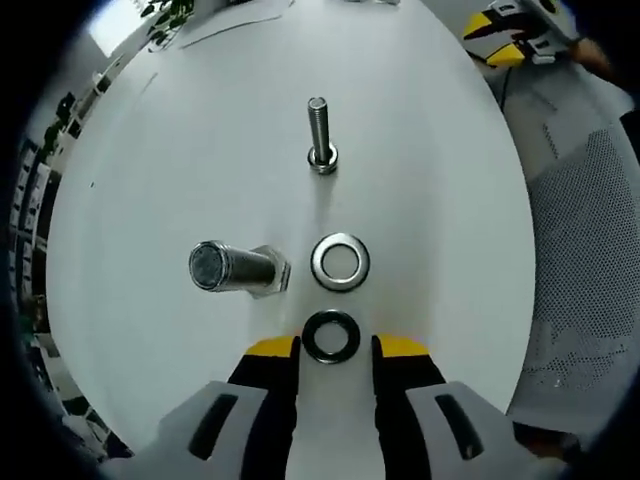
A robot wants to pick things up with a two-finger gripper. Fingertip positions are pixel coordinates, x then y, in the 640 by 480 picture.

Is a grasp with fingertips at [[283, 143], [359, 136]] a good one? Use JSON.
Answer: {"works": true}

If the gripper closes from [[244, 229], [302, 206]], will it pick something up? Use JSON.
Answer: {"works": false, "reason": "misses"}

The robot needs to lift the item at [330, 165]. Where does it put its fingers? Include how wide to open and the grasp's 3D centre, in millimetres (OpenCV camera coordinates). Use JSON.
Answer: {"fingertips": [[294, 142], [348, 135]], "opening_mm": 32, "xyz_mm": [-6, -61, 113]}

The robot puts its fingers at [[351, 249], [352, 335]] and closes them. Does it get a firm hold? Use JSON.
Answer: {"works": false, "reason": "misses"}

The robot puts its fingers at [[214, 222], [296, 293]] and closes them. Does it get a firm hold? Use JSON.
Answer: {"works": true}

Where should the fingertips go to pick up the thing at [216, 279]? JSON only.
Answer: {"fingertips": [[243, 219], [244, 324]]}

